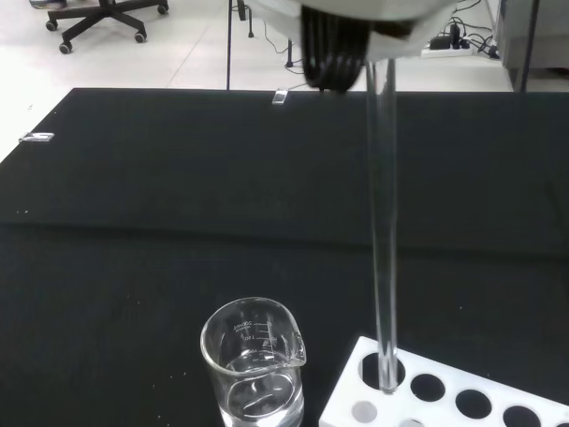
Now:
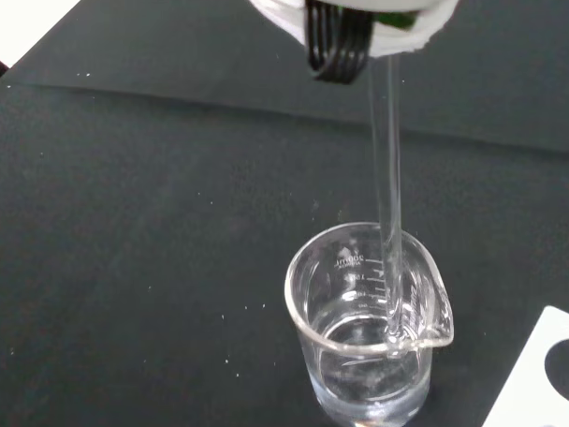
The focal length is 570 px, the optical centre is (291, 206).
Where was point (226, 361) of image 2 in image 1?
[159, 417]
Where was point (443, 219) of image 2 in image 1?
[309, 298]
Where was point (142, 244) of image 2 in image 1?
[85, 340]
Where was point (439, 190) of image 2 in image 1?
[306, 278]
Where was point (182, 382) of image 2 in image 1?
out of view
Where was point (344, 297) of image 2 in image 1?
[243, 354]
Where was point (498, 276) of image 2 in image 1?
[347, 333]
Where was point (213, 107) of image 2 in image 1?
[134, 230]
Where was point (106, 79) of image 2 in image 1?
[41, 214]
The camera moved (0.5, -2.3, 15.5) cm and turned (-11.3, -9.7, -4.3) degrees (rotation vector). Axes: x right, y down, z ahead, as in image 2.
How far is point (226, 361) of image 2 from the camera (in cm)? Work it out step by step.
Same point in image 1: (159, 417)
Lens distortion: small
With the camera's turn undone = (159, 417) rotated by (11.3, 9.7, 4.3) degrees = (252, 287)
Shift in y = 287 - 361 = -74 px
Pixels from centre = 287 - 206 = 81 px
Depth = (focal length × move down - pixels from centre × move ahead) / shift = (570 × (-2.3) - 81 × 15.5) / (-74) = (-1311 - 1255.5) / (-74) = -2566.5 / (-74) = 34.7 cm
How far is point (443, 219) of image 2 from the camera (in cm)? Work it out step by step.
Same point in image 1: (309, 298)
Lens distortion: small
With the camera's turn undone = (309, 298) rotated by (11.3, 9.7, 4.3) degrees = (404, 190)
Shift in x = 404 - 443 = -39 px
Pixels from centre = 404 - 291 = 113 px
Depth = (focal length × move right - pixels from centre × move ahead) / shift = (570 × 0.5 - 113 × 15.5) / (-39) = (285 - 1751.5) / (-39) = -1466.5 / (-39) = 37.6 cm
